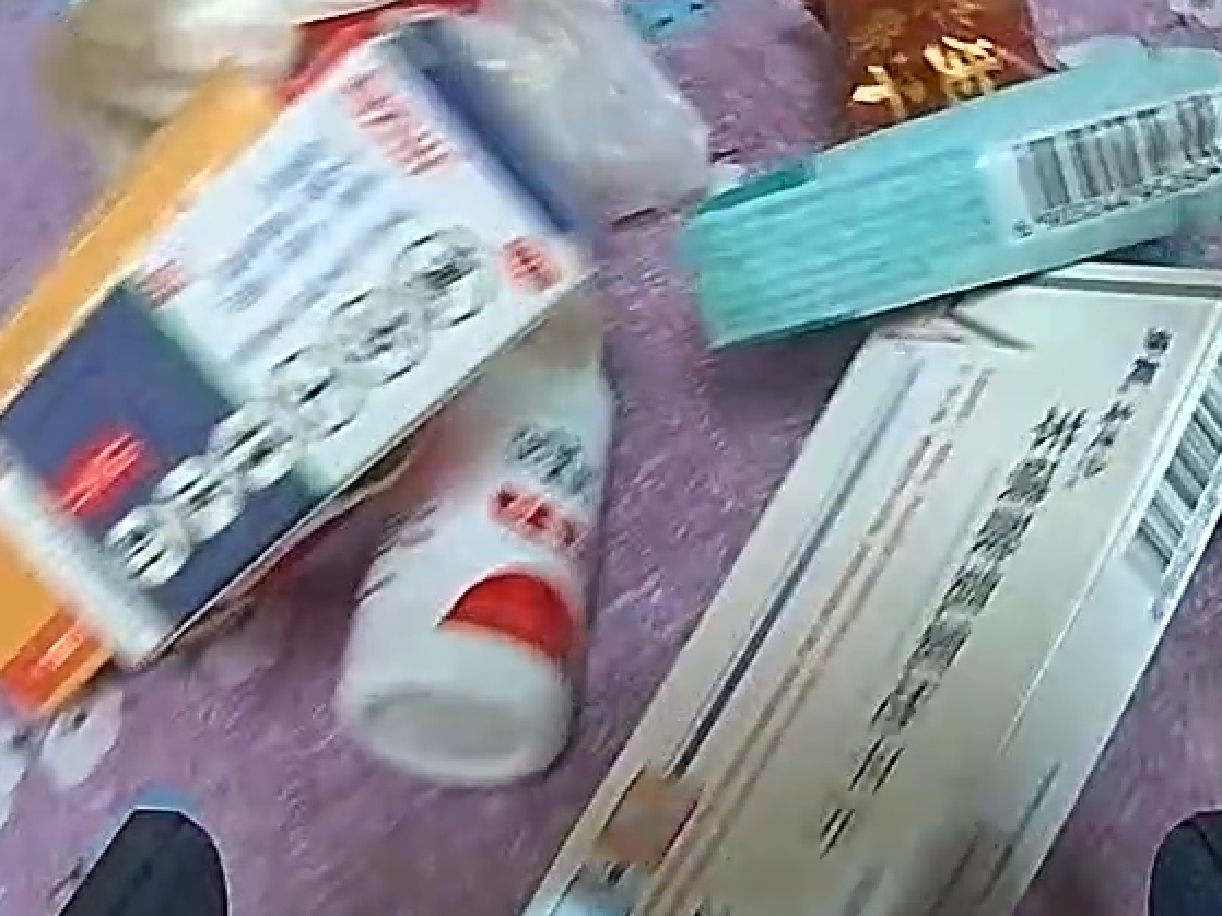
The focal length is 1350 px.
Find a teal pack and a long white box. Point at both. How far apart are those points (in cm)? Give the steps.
Teal pack: at (980, 191), depth ≈ 15.8 cm
Long white box: at (914, 672), depth ≈ 13.9 cm
Difference in the image plane ≈ 5.6 cm
Depth difference = 15.8 - 13.9 = 1.9 cm
Total distance = sqrt(difference in the image plane^2 + depth difference^2) = sqrt(5.6^2 + 1.9^2) = 5.9 cm
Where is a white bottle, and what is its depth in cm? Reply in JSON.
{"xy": [479, 604], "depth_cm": 16.4}
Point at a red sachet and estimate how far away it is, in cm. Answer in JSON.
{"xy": [927, 36], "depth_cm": 21.0}
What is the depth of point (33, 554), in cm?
15.0
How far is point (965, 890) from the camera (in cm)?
12.4
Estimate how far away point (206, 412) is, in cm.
14.3
